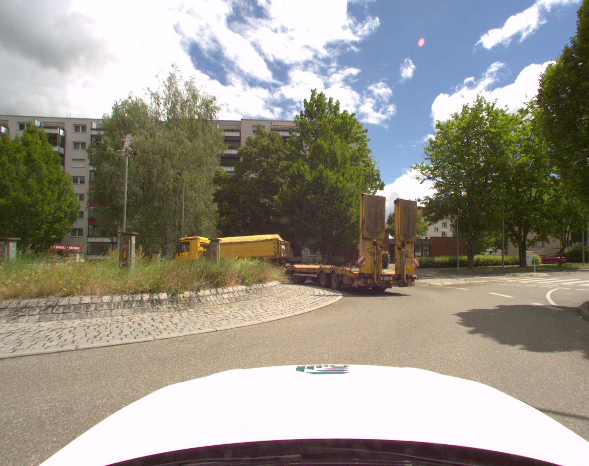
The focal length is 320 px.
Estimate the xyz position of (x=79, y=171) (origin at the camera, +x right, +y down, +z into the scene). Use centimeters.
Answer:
(-3376, -956, 5459)

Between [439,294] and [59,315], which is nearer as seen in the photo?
[59,315]

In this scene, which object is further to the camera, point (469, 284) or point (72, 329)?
point (469, 284)

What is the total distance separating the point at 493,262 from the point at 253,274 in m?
36.6

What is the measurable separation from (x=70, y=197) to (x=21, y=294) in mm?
21159

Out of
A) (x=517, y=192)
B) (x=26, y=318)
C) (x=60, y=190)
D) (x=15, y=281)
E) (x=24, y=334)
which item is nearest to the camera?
(x=24, y=334)

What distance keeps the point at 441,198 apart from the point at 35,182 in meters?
32.4

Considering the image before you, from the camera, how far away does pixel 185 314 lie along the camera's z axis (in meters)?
6.94

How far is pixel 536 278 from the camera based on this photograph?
1934 centimetres

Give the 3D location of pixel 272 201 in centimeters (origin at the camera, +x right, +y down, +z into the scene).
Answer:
(-168, -262, 2764)

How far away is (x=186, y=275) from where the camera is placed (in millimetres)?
8318

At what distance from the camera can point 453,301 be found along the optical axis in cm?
974

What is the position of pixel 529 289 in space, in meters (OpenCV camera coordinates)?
(10.42, 2.44, 13.51)

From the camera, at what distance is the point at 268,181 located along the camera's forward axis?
30.9 meters

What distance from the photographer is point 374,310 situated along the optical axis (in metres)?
8.05

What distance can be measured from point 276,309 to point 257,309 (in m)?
0.50

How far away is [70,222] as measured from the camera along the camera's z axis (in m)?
24.5

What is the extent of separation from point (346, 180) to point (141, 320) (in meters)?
20.0

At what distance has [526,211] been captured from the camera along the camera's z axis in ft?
97.7

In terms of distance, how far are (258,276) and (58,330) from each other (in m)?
5.26

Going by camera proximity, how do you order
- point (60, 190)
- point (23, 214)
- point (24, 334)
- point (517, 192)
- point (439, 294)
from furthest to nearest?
point (517, 192) → point (60, 190) → point (23, 214) → point (439, 294) → point (24, 334)

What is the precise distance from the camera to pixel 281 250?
66.8 feet

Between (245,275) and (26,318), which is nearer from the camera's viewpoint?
(26,318)
